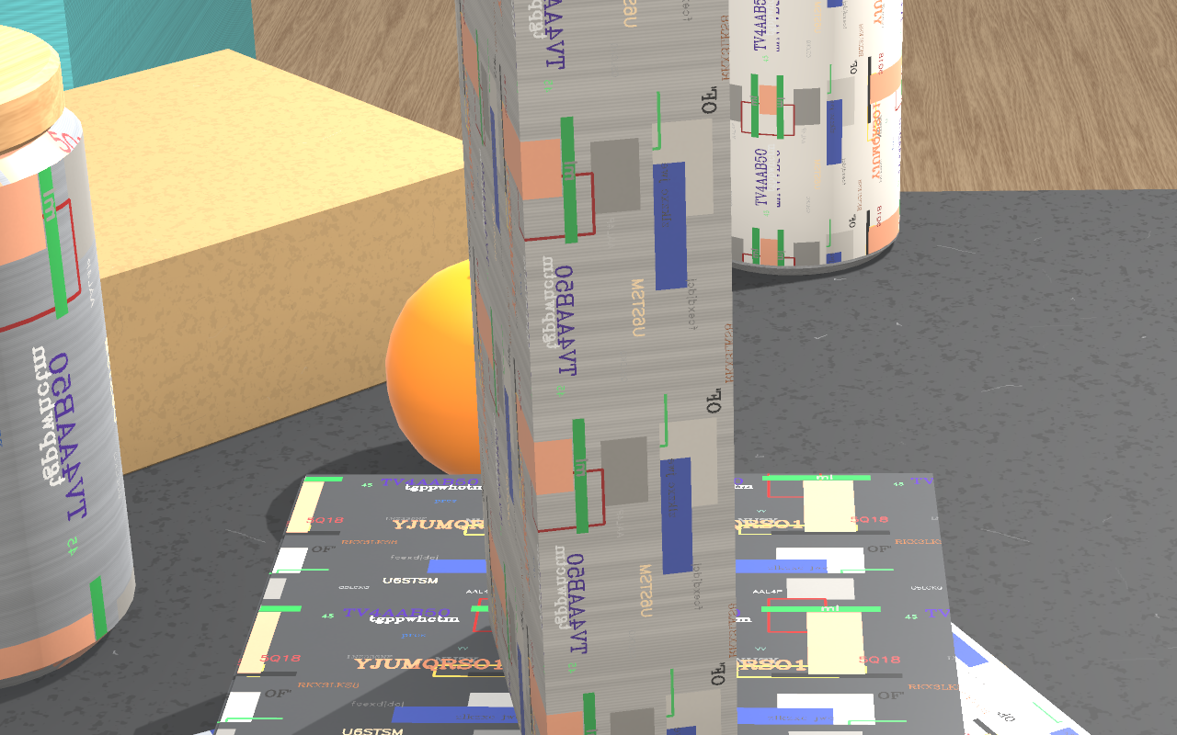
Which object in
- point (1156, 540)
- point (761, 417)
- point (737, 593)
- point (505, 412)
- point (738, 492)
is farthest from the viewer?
point (761, 417)

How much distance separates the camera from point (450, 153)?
2.774ft

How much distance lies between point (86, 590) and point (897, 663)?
0.220 metres

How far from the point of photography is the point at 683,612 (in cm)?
50.2

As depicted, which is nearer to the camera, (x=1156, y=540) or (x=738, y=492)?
(x=738, y=492)

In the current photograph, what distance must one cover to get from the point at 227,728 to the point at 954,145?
93.30 inches

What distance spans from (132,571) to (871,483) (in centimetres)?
19.9

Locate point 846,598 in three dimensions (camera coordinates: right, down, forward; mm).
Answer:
(58, 52, 603)

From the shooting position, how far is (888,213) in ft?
3.006

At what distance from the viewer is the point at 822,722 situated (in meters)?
0.556

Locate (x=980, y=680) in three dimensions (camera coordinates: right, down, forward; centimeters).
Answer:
(9.2, 7.3, 63.1)

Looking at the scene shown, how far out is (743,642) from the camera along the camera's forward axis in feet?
1.924

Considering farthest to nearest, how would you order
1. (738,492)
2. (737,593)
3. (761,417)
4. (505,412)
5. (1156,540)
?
(761,417) > (1156,540) > (738,492) > (737,593) > (505,412)

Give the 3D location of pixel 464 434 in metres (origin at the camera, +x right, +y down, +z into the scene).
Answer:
(-0.034, 0.018, 0.742)

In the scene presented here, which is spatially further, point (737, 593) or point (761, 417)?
point (761, 417)

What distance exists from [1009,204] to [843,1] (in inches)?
5.15

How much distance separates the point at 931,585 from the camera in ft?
1.991

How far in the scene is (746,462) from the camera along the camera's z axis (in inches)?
30.83

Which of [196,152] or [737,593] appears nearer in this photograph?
[737,593]

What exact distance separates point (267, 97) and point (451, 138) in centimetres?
7.9

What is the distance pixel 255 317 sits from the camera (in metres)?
0.801

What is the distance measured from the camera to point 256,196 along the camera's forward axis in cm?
81.7

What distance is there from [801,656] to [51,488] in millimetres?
199
